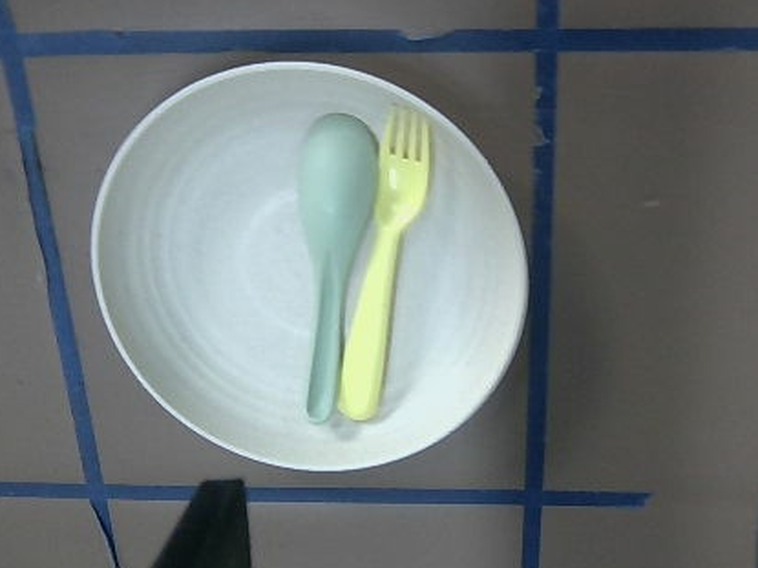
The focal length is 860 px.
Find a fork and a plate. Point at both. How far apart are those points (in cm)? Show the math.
Fork: at (402, 159), depth ≈ 37.9 cm
Plate: at (203, 287), depth ≈ 41.4 cm
Offset in the image plane ≈ 11.3 cm
Depth offset = 41.4 - 37.9 = 3.5 cm
Straight-line distance = √(offset in the image plane² + depth offset²) = √(11.3² + 3.5²) = 11.8 cm
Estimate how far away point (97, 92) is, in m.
0.383
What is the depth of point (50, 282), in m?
0.419
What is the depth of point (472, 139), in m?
0.389
